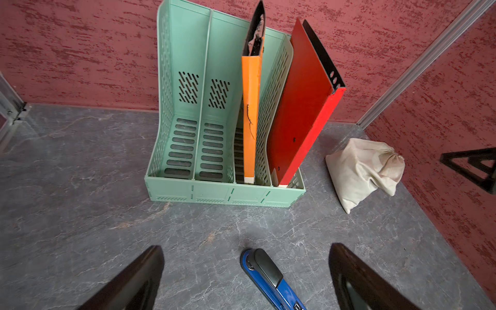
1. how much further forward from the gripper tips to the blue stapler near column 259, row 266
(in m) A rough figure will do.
0.12 m.
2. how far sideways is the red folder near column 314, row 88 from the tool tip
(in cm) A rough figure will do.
9 cm right.
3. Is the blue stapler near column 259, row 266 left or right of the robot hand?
Right.
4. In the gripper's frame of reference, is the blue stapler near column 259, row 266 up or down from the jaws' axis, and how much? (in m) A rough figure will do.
0.21 m down.
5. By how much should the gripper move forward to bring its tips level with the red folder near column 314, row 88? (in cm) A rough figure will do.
19 cm.
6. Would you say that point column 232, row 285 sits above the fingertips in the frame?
No.
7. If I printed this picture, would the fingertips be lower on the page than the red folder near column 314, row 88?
Yes.
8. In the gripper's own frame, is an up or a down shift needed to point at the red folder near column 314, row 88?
Up.
